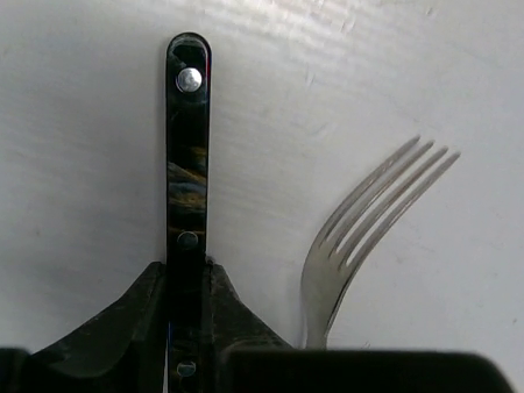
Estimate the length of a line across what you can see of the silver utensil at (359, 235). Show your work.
Physical size ≈ 6.8 cm
Edge pixels: (305, 312), (425, 143)
Size in the image = √((425 − 305)² + (312 − 143)²) = 207 px
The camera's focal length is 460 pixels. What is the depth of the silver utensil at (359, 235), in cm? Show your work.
Distance from the camera = focal length × physical size ÷ size in the image = 460 × 6.8 ÷ 207 = 15.1 cm
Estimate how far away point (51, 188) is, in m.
0.14
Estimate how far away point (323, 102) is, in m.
0.13
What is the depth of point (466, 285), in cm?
16.2
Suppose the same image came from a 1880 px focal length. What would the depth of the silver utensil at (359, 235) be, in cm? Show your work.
Distance from the camera = focal length × physical size ÷ size in the image = 1880 × 6.8 ÷ 207 = 61.8 cm
